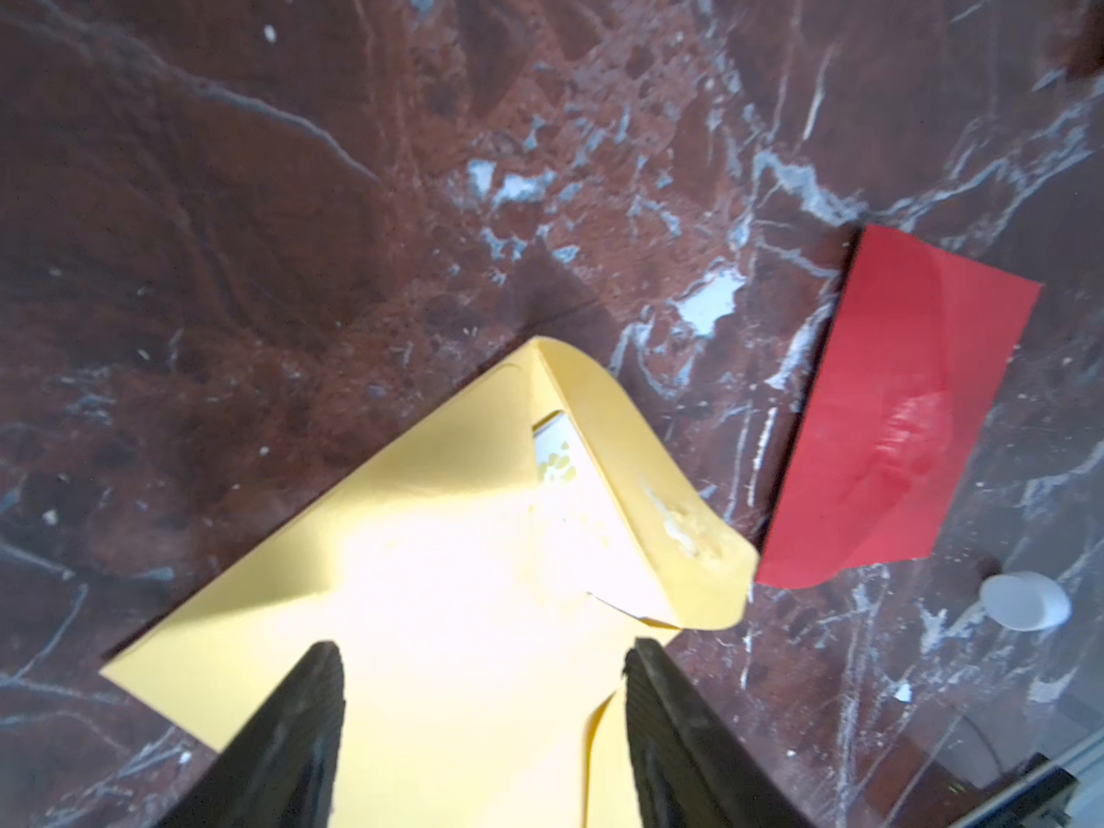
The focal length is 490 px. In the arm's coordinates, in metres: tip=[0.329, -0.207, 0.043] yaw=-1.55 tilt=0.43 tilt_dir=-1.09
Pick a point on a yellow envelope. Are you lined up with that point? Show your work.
Yellow envelope: pixel (523, 540)
Where the gripper would land: (441, 579)
Error right in the image ≈ 0.021 m
Error up in the image ≈ 0.006 m
Image right, in the arm's axes = (cos(yaw), sin(yaw)) = (cos(-1.55), sin(-1.55)) = (0.021, -1.000)
Image up, in the arm's axes = (-sin(yaw), cos(yaw)) = (1.000, 0.021)
Move = error right · image right + error up · image up = 0.021 · (0.021, -1.000) + 0.006 · (1.000, 0.021) = (0.006, -0.021) m
Target = tip + move = (0.329, -0.207) + (0.006, -0.021) = (0.335, -0.228) m
Length of the move = √(0.006² + (-0.021)²) = 0.022 m
Lined up (within 0.02 m)? 0.022 ≥ 0.02, so no
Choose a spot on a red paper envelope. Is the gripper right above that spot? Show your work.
Red paper envelope: pixel (932, 312)
Where the gripper would land: (441, 579)
Error right in the image ≈ 0.137 m
Error up in the image ≈ 0.055 m
Image right, in the arm's axes = (cos(yaw), sin(yaw)) = (cos(-1.55), sin(-1.55)) = (0.021, -1.000)
Image up, in the arm's axes = (-sin(yaw), cos(yaw)) = (1.000, 0.021)
Move = error right · image right + error up · image up = 0.137 · (0.021, -1.000) + 0.055 · (1.000, 0.021) = (0.058, -0.136) m
Target = tip + move = (0.329, -0.207) + (0.058, -0.136) = (0.387, -0.343) m
Length of the move = √(0.058² + (-0.136)²) = 0.148 m
Lined up (within 0.02 m)? 0.148 ≥ 0.02, so no
